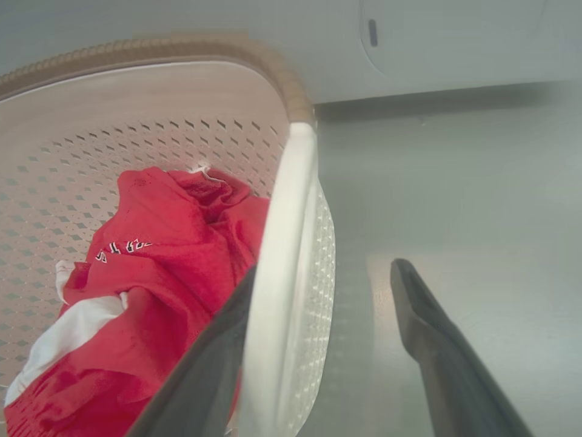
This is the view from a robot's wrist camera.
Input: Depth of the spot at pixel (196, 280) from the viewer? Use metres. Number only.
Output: 0.197
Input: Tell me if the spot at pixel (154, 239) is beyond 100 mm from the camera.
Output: yep
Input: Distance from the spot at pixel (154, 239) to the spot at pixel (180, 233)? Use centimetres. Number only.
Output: 1.9
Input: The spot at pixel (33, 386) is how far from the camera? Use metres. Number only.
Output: 0.146
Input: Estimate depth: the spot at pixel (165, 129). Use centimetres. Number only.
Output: 20.1
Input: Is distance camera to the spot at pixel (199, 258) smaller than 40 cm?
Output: yep
